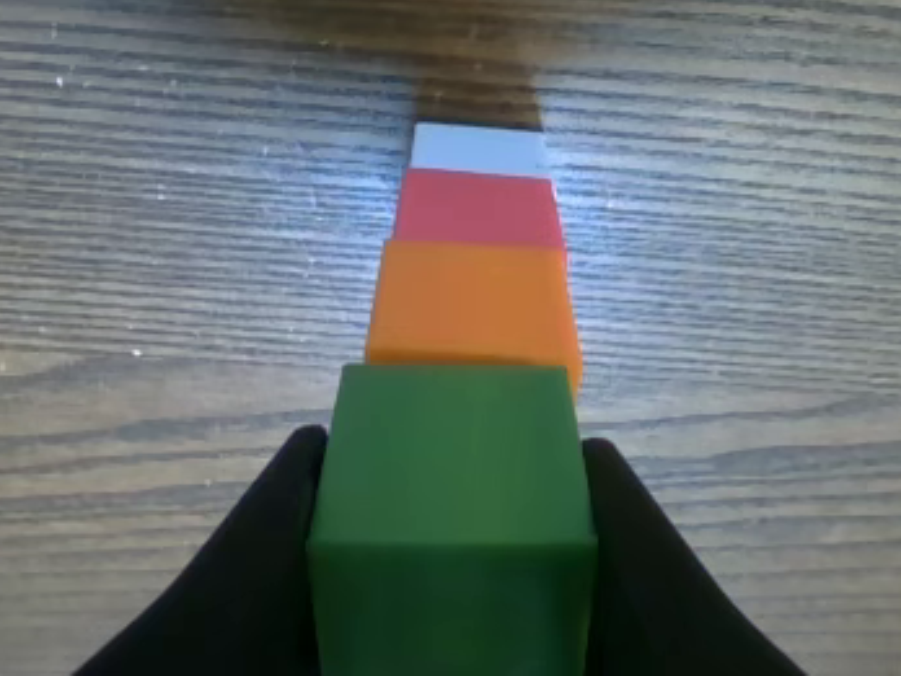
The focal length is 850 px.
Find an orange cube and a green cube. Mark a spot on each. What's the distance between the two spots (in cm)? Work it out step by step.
Orange cube: pixel (472, 309), depth ~ 10.7 cm
Green cube: pixel (449, 532), depth ~ 7.6 cm
Difference in the image plane ~ 1.7 cm
Depth difference = 10.7 - 7.6 = 3.1 cm
Straight-line distance = sqrt(difference in the image plane**2 + depth difference**2) = sqrt(1.7**2 + 3.1**2) = 3.5 cm
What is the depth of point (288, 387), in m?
0.198
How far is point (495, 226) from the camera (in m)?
0.126
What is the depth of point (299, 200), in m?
0.176
